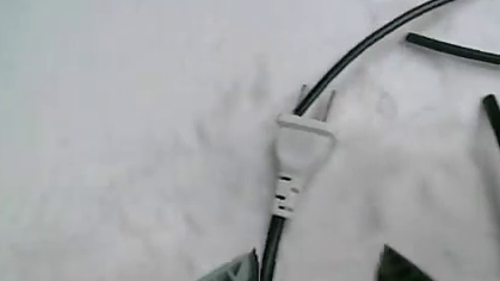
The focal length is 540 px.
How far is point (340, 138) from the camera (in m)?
0.206
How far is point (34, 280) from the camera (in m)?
0.219
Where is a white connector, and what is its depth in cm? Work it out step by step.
Location: (306, 142)
Endpoints: (276, 154), (328, 156)
Span in the image = √((328 − 276)² + (156 − 154)²) = 52 px
Actual span ≈ 1.9 cm
Distance = focal length × actual span ÷ span in the image = 540 × 1.9 ÷ 52 = 19.7 cm
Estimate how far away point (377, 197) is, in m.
0.195
